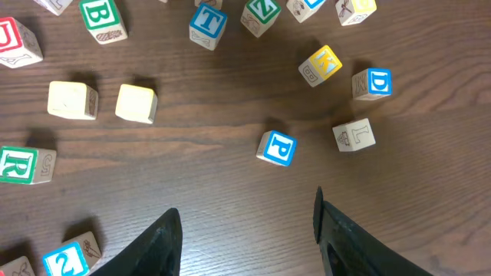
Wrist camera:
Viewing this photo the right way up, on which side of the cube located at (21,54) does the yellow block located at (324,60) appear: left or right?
right

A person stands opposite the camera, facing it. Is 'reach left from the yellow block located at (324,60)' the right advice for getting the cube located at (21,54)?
no

